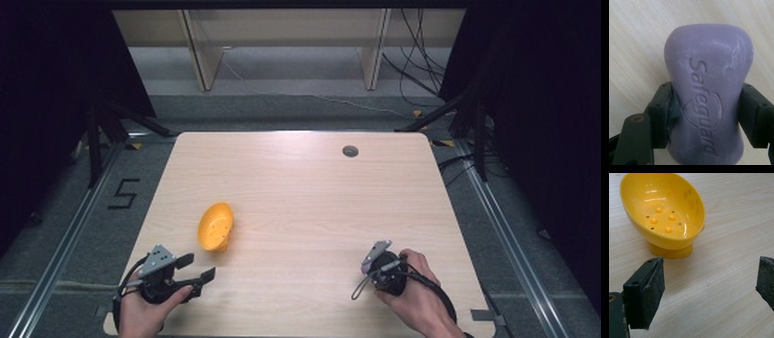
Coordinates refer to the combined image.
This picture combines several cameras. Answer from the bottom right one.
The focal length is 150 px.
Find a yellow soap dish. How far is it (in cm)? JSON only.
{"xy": [663, 211], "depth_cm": 18.2}
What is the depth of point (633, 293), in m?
0.065
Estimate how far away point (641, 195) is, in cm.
17.6
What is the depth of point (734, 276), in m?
0.171
